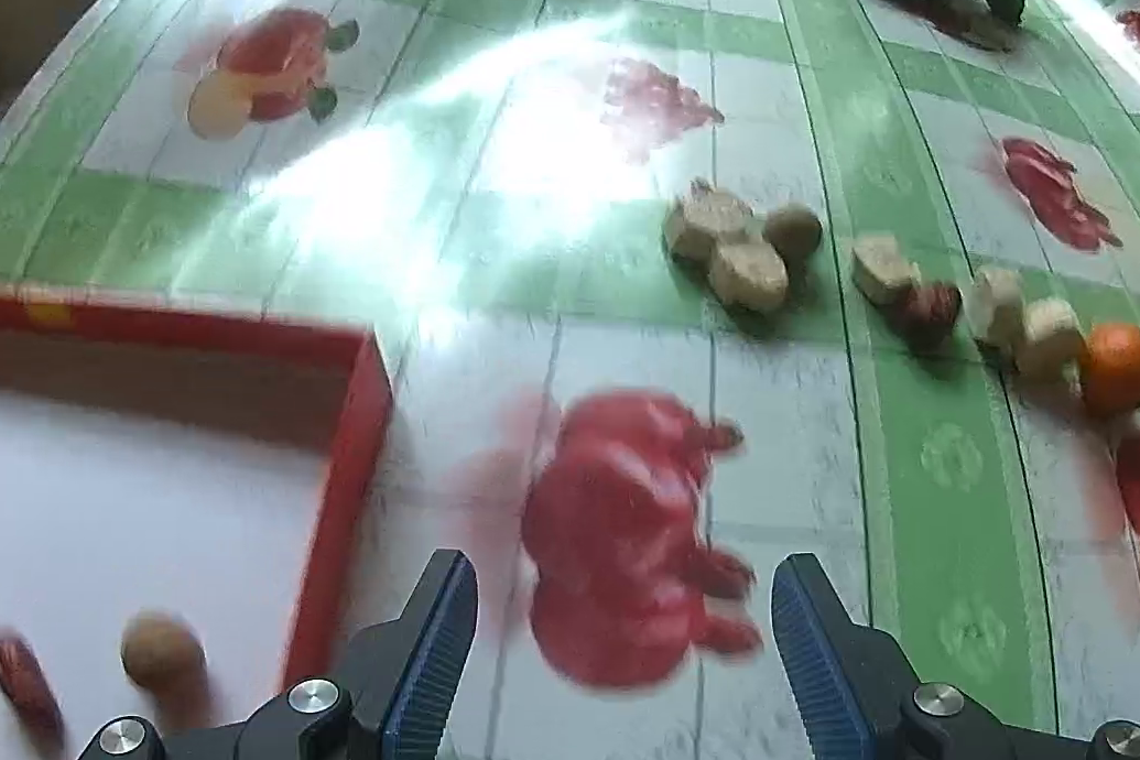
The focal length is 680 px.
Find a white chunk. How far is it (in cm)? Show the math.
Pixel: (749, 277)
Edge pixels: (708, 275), (786, 275)
Size in the image = 786 − 708 = 78 px
Physical size ≈ 2.6 cm
Depth = focal length × physical size / size in the image = 680 × 2.6 / 78 = 22.7 cm
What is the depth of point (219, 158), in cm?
25.0
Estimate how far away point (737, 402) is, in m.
0.203
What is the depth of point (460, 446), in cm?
19.0
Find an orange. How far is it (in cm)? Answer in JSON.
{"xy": [1122, 367], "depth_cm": 19.1}
